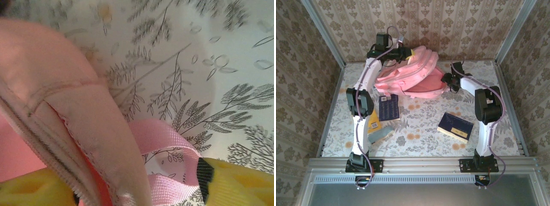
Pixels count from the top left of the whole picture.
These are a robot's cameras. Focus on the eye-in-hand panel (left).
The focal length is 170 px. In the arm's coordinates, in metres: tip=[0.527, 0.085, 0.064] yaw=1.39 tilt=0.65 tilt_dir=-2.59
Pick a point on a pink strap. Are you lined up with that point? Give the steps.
Pink strap: at (165, 142)
Spot straight below the gripper: (140, 167)
Error right in the image ≈ 0.005 m
Error up in the image ≈ 0.008 m
Image right, in the arm's axes = (cos(yaw), sin(yaw)) = (cos(1.39), sin(1.39)) = (0.180, 0.984)
Image up, in the arm's axes = (-sin(yaw), cos(yaw)) = (-0.984, 0.180)
Move = error right × image right + error up × image up = 0.005 × (0.180, 0.984) + 0.008 × (-0.984, 0.180) = (-0.007, 0.006) m
New position = tip + move = (0.527, 0.085) + (-0.007, 0.006) = (0.520, 0.091) m
Distance to move = √((-0.007)² + 0.006²) = 0.009 m
Lined up (within 0.02 m)? 0.009 < 0.02, so yes
